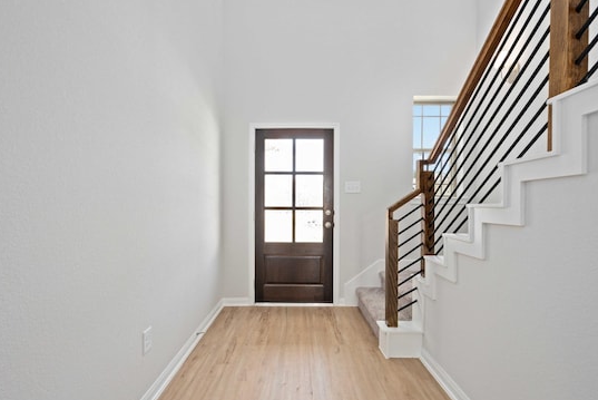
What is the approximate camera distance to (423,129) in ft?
12.5

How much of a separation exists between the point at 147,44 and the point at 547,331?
7.29 ft

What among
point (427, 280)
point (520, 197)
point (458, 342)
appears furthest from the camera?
point (427, 280)

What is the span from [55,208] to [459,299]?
1.91 meters

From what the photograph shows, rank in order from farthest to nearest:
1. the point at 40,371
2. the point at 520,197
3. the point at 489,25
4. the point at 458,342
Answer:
the point at 489,25 → the point at 458,342 → the point at 520,197 → the point at 40,371

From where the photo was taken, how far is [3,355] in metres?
0.90

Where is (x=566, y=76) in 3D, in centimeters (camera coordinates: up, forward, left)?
(44, 119, -95)

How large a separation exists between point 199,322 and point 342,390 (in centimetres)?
136

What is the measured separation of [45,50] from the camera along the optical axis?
1065 mm

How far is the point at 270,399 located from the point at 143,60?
1927mm

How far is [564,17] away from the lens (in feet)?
3.97

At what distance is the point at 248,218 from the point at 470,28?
3.15 metres

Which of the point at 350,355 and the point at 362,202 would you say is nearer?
the point at 350,355

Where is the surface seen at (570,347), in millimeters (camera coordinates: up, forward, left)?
(-483, 1078, -890)

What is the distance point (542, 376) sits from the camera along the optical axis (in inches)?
47.1

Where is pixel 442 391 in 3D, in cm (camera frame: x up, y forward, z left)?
(-109, 186, -82)

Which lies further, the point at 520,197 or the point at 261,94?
the point at 261,94

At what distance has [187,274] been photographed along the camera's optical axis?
242 centimetres

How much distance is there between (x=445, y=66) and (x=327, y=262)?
8.09 feet

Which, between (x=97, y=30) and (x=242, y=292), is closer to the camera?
(x=97, y=30)

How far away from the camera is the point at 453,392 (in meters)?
1.80

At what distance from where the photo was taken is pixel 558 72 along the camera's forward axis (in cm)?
123

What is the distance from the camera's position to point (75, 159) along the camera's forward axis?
1.19 metres
